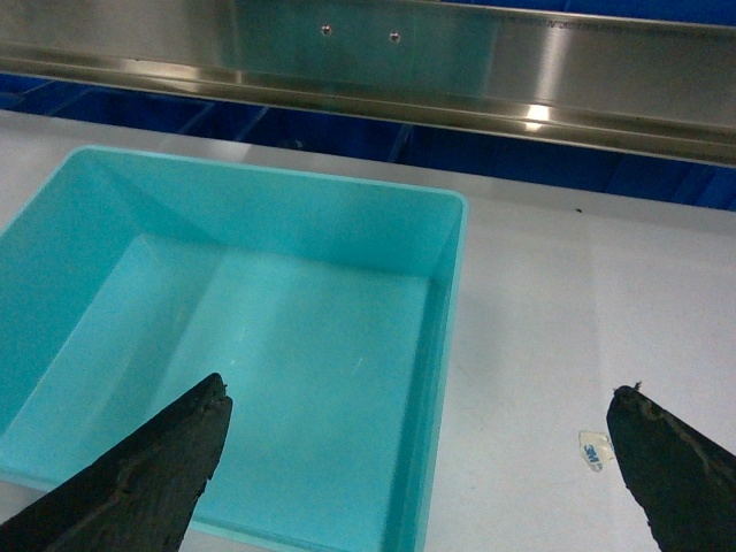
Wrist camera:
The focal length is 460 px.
Let me check the distance from the small white sticker at pixel (591, 452) to the bin at pixel (231, 346).
From the small white sticker at pixel (591, 452) to the bin at pixel (231, 346) it is 0.279 m.
What is the distance between the camera and the small white sticker at pixel (591, 452)?
From the viewpoint of this photo, the small white sticker at pixel (591, 452) is 0.319 m away.
Which one's further back, pixel (499, 375) or pixel (677, 478)?
As for pixel (499, 375) and pixel (677, 478), the farther away is pixel (499, 375).
Does pixel (197, 409) appear closer to the camera than pixel (35, 344) in this picture?
yes
